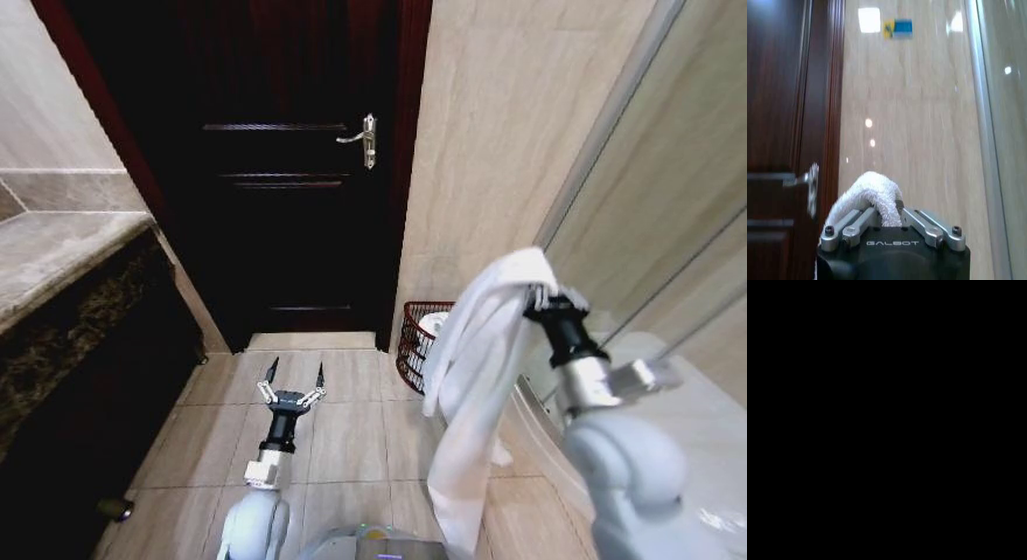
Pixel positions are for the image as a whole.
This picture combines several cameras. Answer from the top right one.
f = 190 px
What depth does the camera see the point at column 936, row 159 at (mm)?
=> I'd estimate 685 mm.
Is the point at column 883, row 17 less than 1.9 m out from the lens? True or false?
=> true
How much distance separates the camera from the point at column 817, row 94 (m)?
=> The camera is 0.815 m from the point at column 817, row 94.
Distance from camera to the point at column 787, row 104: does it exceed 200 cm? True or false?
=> false
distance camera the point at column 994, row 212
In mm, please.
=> Maybe 641 mm.
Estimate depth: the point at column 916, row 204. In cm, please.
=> I'd estimate 64.8 cm.
